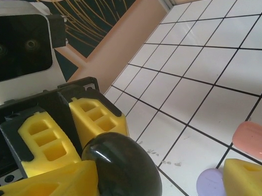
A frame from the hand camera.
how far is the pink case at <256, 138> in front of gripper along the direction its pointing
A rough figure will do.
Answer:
Approximately 15 cm
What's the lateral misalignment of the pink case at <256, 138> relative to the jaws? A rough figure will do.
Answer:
Right 14 cm
